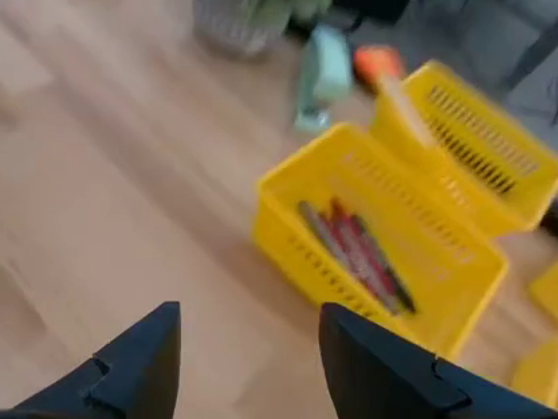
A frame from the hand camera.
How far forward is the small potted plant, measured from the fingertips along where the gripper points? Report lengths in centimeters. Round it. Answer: Roughly 33 centimetres.
